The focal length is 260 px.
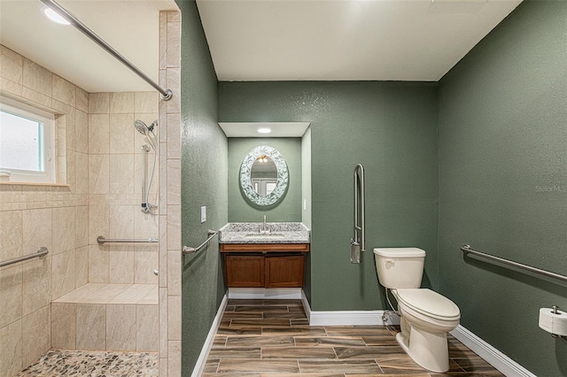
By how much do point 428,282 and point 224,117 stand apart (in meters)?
2.67

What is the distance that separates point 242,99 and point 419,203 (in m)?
2.09

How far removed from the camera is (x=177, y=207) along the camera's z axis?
1.39m

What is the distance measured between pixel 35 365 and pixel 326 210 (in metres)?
2.60

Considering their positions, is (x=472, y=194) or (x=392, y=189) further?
(x=392, y=189)

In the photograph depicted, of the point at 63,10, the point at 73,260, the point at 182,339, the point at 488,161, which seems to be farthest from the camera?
the point at 73,260

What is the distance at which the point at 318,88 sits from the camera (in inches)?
105

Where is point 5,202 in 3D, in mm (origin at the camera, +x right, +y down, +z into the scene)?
(-1883, 93, 1780)

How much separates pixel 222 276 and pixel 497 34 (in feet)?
10.6

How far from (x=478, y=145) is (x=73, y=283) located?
3.69 m

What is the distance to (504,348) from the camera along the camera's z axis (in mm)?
1869

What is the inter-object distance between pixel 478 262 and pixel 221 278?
7.76ft

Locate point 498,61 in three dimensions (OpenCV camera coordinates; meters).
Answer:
(1.57, -0.93, 1.92)

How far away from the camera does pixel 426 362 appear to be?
195 centimetres

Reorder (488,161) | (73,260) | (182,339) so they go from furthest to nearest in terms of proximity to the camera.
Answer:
1. (73,260)
2. (488,161)
3. (182,339)

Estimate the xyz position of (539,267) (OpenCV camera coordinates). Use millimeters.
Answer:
(1583, 491, 1626)

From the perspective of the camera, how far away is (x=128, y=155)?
8.62 feet

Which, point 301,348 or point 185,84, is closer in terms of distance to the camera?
point 185,84

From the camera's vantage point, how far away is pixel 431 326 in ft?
6.10

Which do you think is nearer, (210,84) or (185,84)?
(185,84)

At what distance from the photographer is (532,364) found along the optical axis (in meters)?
1.65

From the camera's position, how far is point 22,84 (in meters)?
1.93

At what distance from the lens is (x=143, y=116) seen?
8.68 feet
